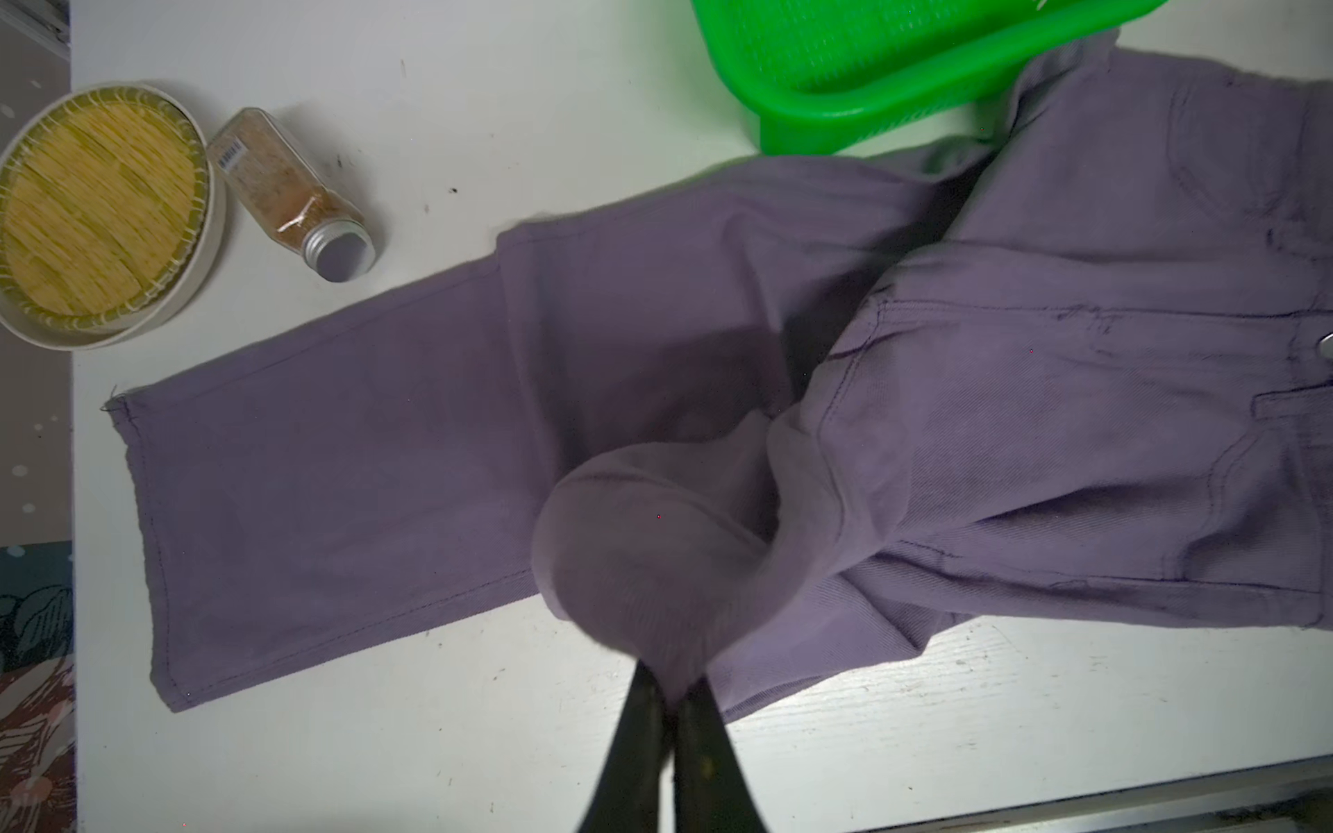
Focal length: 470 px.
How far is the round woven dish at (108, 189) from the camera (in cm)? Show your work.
Physical span ~ 18.8 cm
Edges: (111, 85), (111, 340)
Span in the image = 340 - 85 = 255 px
Distance = focal length * physical span / span in the image = 470 * 18.8 / 255 = 34.7 cm
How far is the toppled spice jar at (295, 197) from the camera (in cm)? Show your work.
Physical span ~ 4.8 cm
Edges: (263, 227), (318, 176)
Span in the image = sqrt((318 - 263)**2 + (227 - 176)**2) = 75 px
Distance = focal length * physical span / span in the image = 470 * 4.8 / 75 = 30.1 cm
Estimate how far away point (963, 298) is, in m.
0.257
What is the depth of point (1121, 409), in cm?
26.9
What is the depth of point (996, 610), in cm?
26.7
